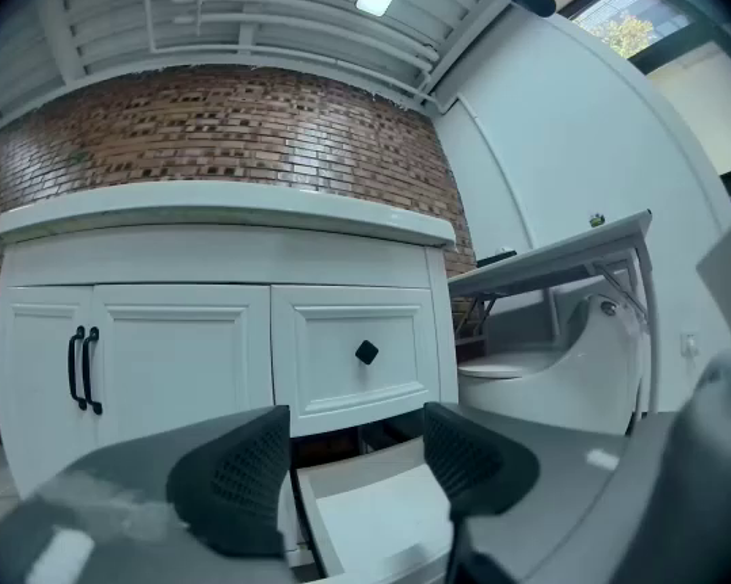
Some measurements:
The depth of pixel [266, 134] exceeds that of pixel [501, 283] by seven inches.
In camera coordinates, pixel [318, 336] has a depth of eleven inches.
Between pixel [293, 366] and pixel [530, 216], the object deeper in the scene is pixel [530, 216].
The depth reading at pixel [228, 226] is ten inches.
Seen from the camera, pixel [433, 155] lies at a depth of forty-six inches.
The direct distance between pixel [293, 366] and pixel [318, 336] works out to two inches.
